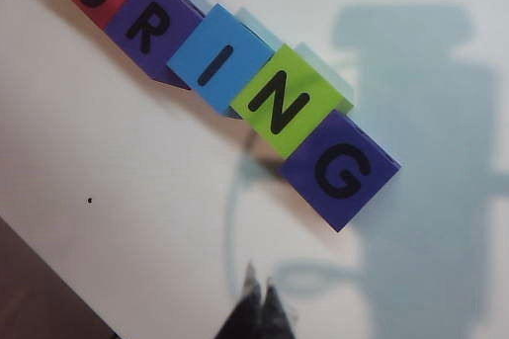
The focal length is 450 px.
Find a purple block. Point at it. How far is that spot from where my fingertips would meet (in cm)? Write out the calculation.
Where the fingertips would meet: at (261, 294), depth ≈ 9.6 cm
Purple block: at (338, 169), depth ≈ 25.4 cm
Ahead = object depth − fingertip depth = 25.4 − 9.6 = 15.8 cm
Right of the fingertips ≈ 2.9 cm
Down from the fingertips ≈ -0.9 cm
Straight-line distance = √(ahead² + right² + down²) = √(15.8² + 2.9² + (-0.9)²) = 16.1 cm
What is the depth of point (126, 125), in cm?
34.4
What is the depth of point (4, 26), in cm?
37.7
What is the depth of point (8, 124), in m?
0.368
